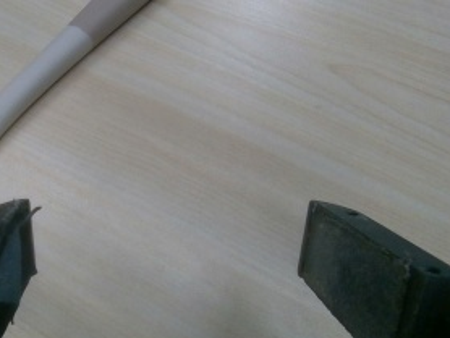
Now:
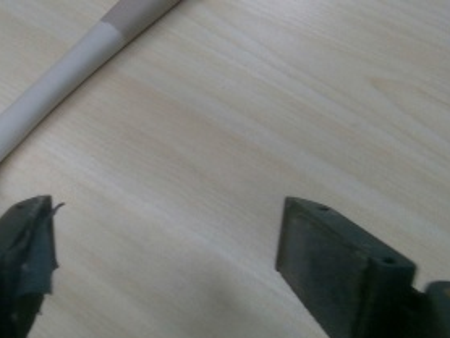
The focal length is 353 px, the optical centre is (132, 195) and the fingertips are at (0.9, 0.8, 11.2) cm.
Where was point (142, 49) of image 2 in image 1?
[111, 51]
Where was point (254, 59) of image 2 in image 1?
[218, 53]
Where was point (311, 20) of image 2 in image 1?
[269, 16]
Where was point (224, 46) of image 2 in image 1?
[188, 43]
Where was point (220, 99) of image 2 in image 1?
[188, 91]
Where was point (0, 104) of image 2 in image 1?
out of view
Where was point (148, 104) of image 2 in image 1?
[118, 100]
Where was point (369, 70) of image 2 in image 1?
[326, 57]
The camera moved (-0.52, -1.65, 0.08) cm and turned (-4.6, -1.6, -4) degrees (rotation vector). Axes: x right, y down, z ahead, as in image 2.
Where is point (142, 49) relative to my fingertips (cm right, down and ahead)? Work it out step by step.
Match in image 1: (111, 51)
Lens distortion: small
Corrected for the turn = (111, 51) rotated by (4.6, 1.6, 4) degrees = (132, 16)
Shift in y = 16 - 49 = -33 px
Pixels from centre = 16 - 195 = -179 px
Depth = (focal length * move down - pixels from centre * move ahead) / shift = (353 * (-1.65) - (-179) * 0.08) / (-33) = (-582.45 - (-14.32)) / (-33) = -568.13 / (-33) = 17.2 cm
Right of the camera = (x - centre x) * depth / focal length = (142 - 132) * 17.2 / 353 = 0.5 cm
Down from the camera = (y - centre y) * depth / focal length = (49 - 195) * 17.2 / 353 = -7.1 cm
From the fingertips = (right, down, depth) - fingertips = (0.5, -7.1, 17.2) - (0.9, 0.8, 11.2) = (-0.4, -7.9, 6.0) cm
Between the fingers? no
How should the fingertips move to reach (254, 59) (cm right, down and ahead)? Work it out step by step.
Match in image 1: (218, 53)
Lens distortion: small
Corrected for the turn = (218, 53) rotated by (4.6, 1.6, 4) degrees = (243, 25)
Shift in y = 25 - 59 = -34 px
Pixels from centre = 25 - 195 = -170 px
Depth = (focal length * move down - pixels from centre * move ahead) / shift = (353 * (-1.65) - (-170) * 0.08) / (-34) = (-582.45 - (-13.6)) / (-34) = -568.85 / (-34) = 16.7 cm
Right of the camera = (x - centre x) * depth / focal length = (254 - 132) * 16.7 / 353 = 5.8 cm
Down from the camera = (y - centre y) * depth / focal length = (59 - 195) * 16.7 / 353 = -6.4 cm
From the fingertips = (right, down, depth) - fingertips = (5.8, -6.4, 16.7) - (0.9, 0.8, 11.2) = (4.9, -7.2, 5.5) cm
Between the fingers? no
